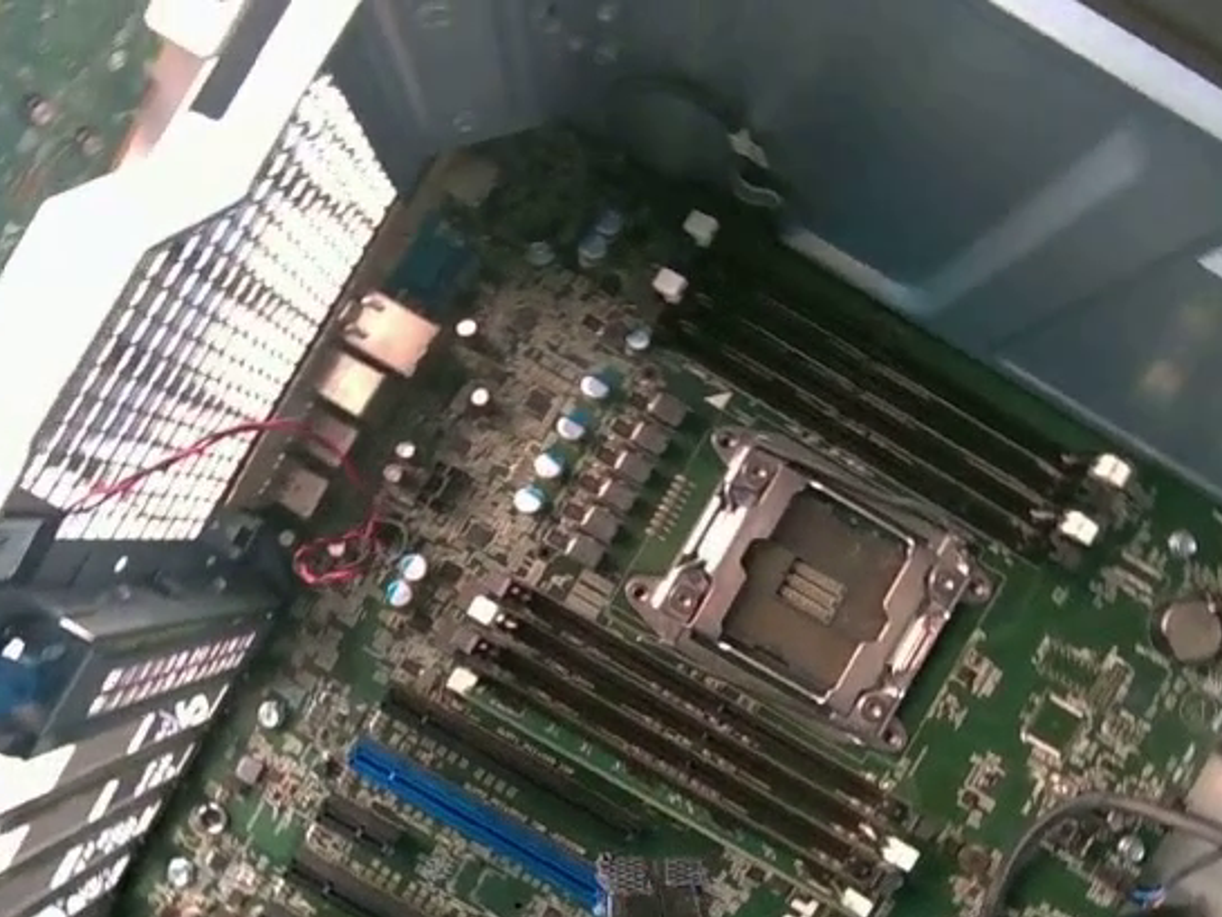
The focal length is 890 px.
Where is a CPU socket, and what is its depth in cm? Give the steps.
Position in the image: (810, 588)
Endpoints: (697, 523), (932, 650)
Span in the image = √((932 − 697)² + (650 − 523)²) = 267 px
Physical span ≈ 8.5 cm
Distance from the camera = focal length × physical span / span in the image = 890 × 8.5 / 267 = 28.3 cm
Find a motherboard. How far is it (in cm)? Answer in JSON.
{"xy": [756, 595], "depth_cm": 28.2}
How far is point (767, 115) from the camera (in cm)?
22.6
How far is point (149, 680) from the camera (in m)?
0.209
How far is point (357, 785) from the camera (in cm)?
28.2
